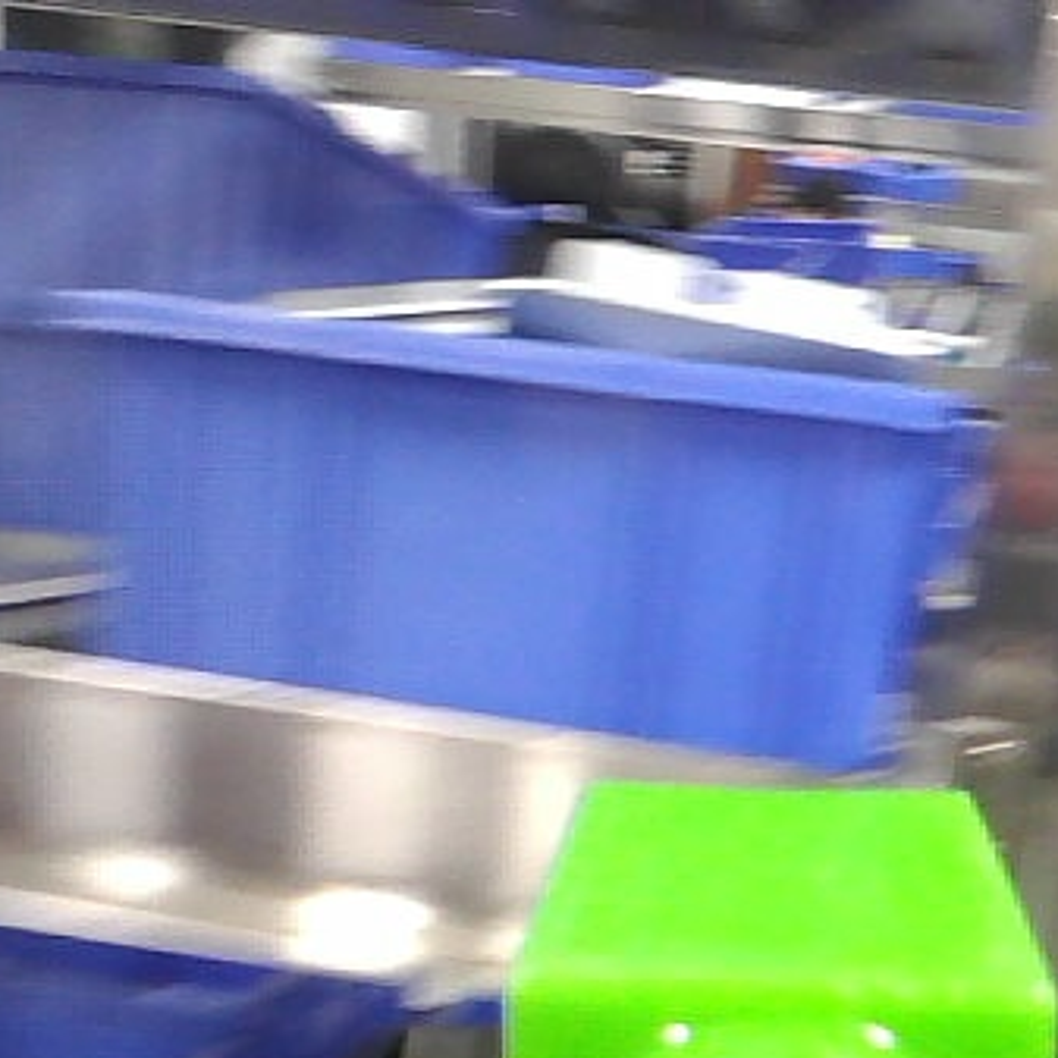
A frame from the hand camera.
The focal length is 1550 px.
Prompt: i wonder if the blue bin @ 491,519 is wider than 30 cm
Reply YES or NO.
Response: NO.

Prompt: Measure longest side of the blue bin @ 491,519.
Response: 34.1 cm.

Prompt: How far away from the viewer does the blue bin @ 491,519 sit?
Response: 61.0 cm.

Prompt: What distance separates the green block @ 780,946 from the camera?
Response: 9.1 cm.

